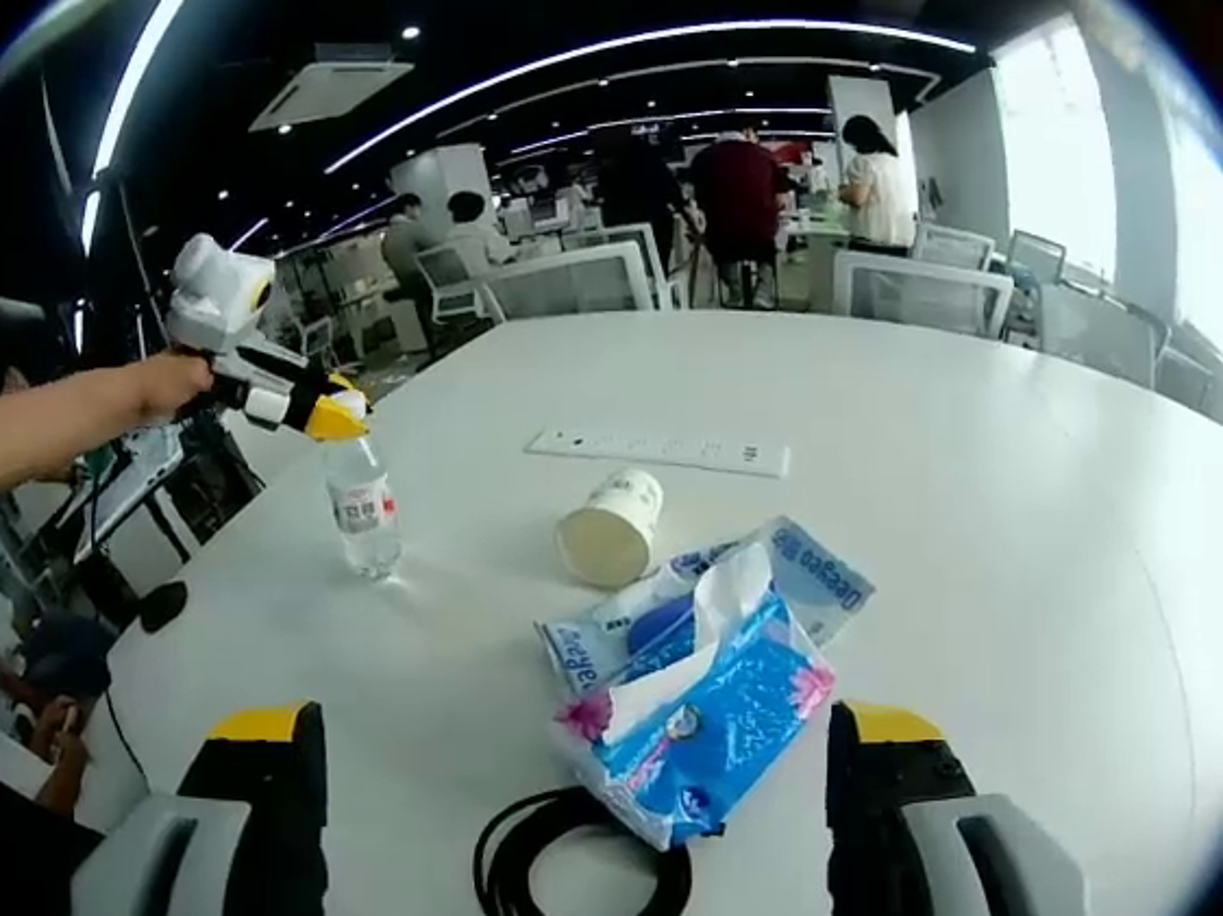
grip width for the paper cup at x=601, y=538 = 6.5 centimetres
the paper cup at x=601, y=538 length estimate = 9.4 centimetres
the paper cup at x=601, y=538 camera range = 33.9 centimetres
